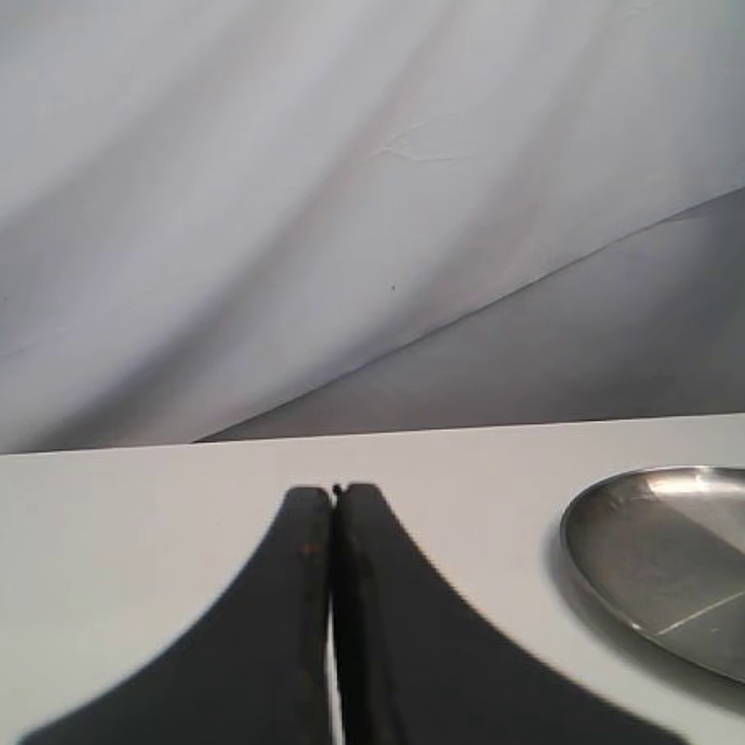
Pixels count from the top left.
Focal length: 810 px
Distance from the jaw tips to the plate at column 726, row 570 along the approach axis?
That'd be 9.5 in.
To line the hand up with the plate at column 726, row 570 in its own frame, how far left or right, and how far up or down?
You'd move 7.7 in to the right and 6.6 in down.
